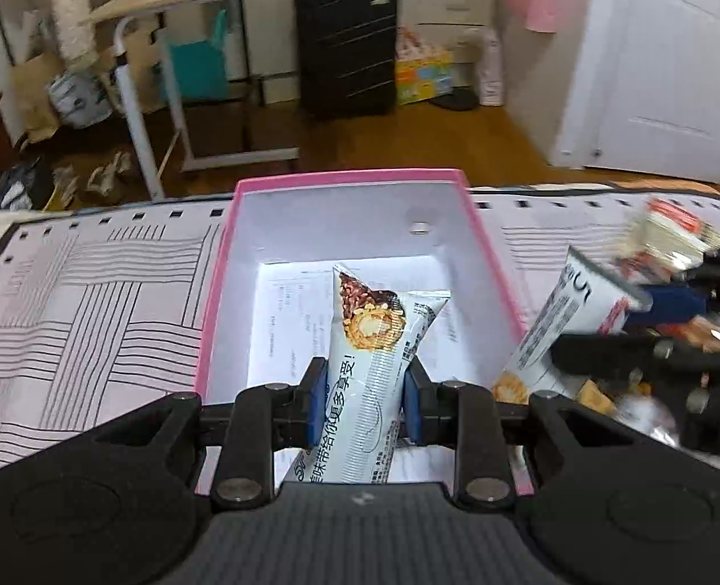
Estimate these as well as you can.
Which is at a greater distance from the camera, the white door at (690, 42) or the pale blue snack packet at (372, 348)?
A) the pale blue snack packet
B) the white door
B
Which is at a greater distance from the camera, the open pink box at (350, 180) or the black suitcase at (346, 48)?
A) the black suitcase
B) the open pink box
A
Which is at a greater distance from the camera, the spot at pixel (24, 190) or the striped bedspread at (71, 314)?
A) the spot at pixel (24, 190)
B) the striped bedspread at (71, 314)
A
Which is at a greater distance from the camera, the spot at pixel (470, 362) or the spot at pixel (524, 101)?
A) the spot at pixel (470, 362)
B) the spot at pixel (524, 101)
B
Which is at a greater distance from the camera, the spot at pixel (445, 50) or the spot at pixel (289, 339)?
A) the spot at pixel (445, 50)
B) the spot at pixel (289, 339)
A
Which is at a greater distance from the camera, the spot at pixel (51, 337) or the spot at pixel (307, 411)?
A) the spot at pixel (51, 337)
B) the spot at pixel (307, 411)
A
what's the real distance the black suitcase at (346, 48) to the pale blue snack packet at (372, 348)
A) 2.69 m
B) 0.79 m
C) 1.46 m
D) 4.98 m
C
How long would a straight line from the open pink box at (350, 180) to the striped bedspread at (71, 314) be?
A) 0.10 m
B) 0.34 m
C) 0.05 m
D) 0.18 m
B
